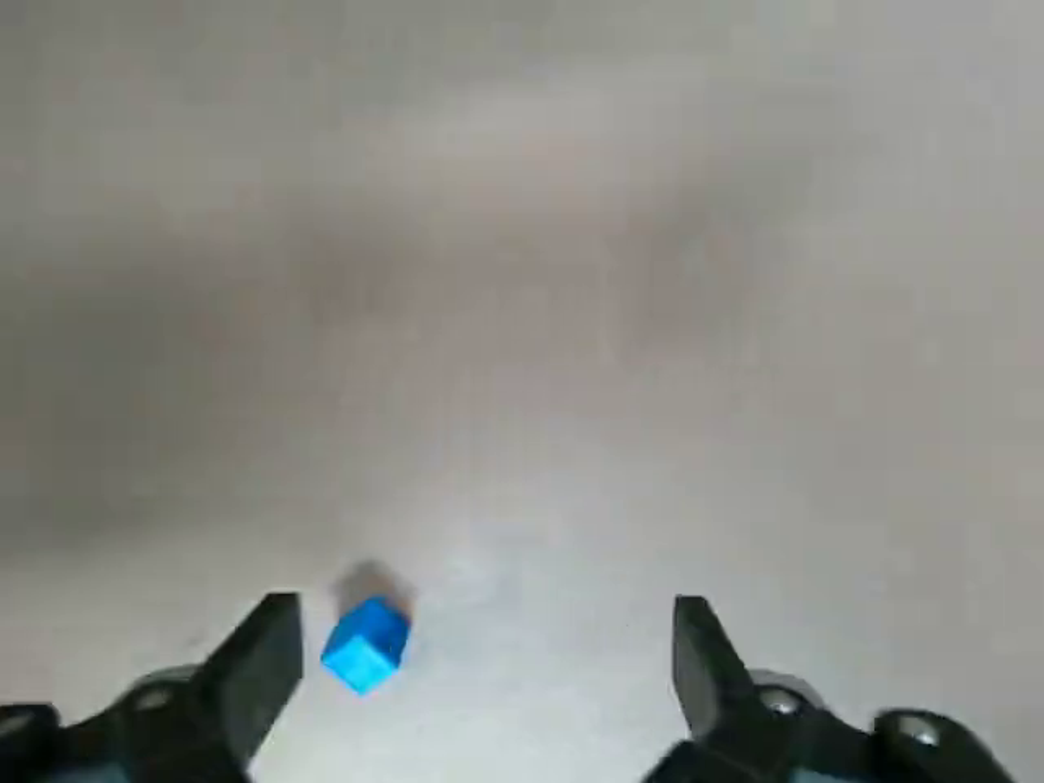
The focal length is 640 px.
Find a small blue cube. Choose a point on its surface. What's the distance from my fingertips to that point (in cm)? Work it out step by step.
Where the fingertips would meet: pixel (491, 605), depth ≈ 15.6 cm
Small blue cube: pixel (364, 648), depth ≈ 21.5 cm
Ahead = object depth - fingertip depth = 21.5 - 15.6 = 5.9 cm
Right of the fingertips ≈ -4.7 cm
Down from the fingertips ≈ 3.4 cm
Straight-line distance = sqrt(ahead^2 + right^2 + down^2) = sqrt(5.9^2 + (-4.7)^2 + 3.4^2) = 8.3 cm
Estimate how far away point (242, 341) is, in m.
0.20
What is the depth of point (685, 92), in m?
0.17
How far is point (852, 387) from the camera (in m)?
0.19
